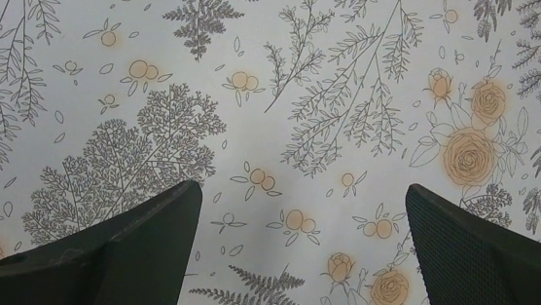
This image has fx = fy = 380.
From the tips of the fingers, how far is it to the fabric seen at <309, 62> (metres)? 0.117
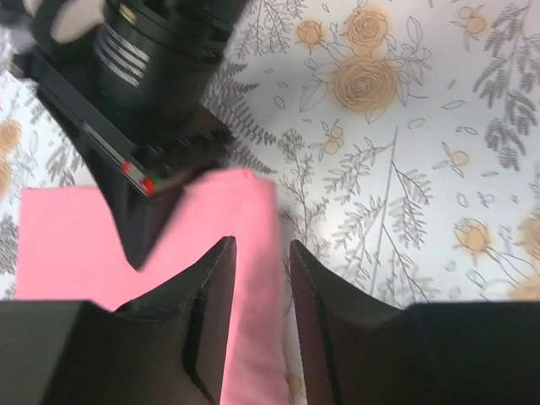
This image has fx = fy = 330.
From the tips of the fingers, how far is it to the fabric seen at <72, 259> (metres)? 0.155
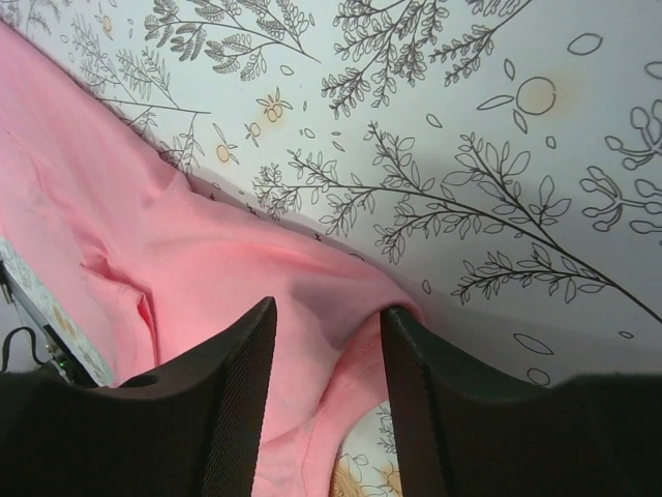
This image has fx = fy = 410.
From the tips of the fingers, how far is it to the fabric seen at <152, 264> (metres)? 0.145
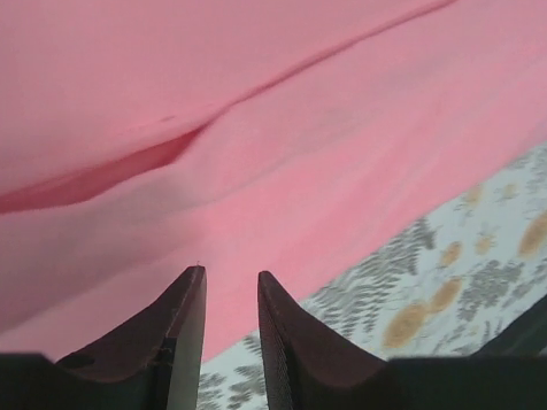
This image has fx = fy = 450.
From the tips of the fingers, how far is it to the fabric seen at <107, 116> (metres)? 0.063
